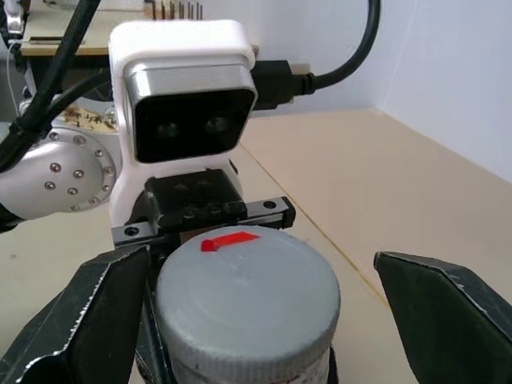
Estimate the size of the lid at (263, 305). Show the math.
Actual span ≈ 4.4 cm
Endpoints: (157, 305), (339, 305)
Apparent span = 339 - 157 = 182 px
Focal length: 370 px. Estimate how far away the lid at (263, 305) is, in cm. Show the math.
Depth = focal length · actual span / apparent span = 370 · 4.4 / 182 = 8.9 cm
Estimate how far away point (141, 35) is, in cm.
11.0
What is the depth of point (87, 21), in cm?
12.1
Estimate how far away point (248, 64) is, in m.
0.12
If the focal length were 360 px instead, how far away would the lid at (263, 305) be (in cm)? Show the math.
Depth = focal length · actual span / apparent span = 360 · 4.4 / 182 = 8.7 cm
